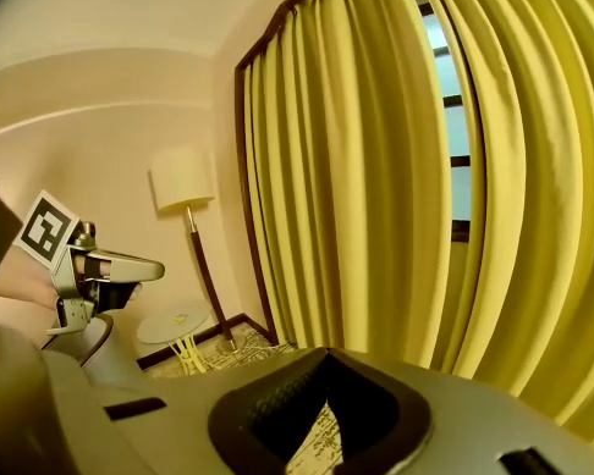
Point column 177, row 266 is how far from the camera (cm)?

That's 144.4 centimeters.

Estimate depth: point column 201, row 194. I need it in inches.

About 48.7 inches from the camera.

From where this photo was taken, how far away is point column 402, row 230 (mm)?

659 millimeters, roughly.

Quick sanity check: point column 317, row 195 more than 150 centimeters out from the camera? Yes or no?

no

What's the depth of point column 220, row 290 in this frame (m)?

Close to 1.716 meters.

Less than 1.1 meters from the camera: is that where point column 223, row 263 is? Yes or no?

no

